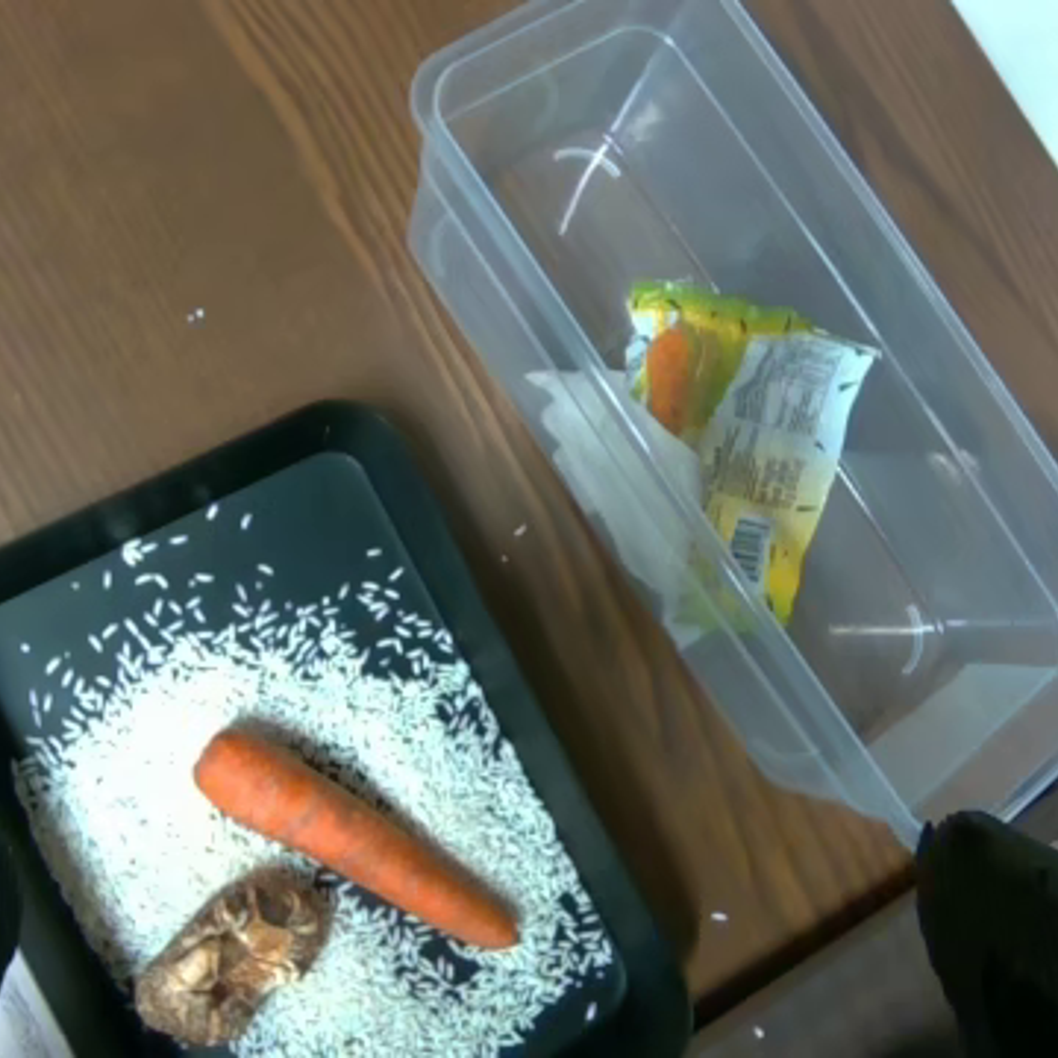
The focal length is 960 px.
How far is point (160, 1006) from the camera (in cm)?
32.2
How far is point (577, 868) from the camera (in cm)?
37.8
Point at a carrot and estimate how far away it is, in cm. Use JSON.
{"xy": [260, 783], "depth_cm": 33.2}
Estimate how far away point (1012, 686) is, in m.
0.377
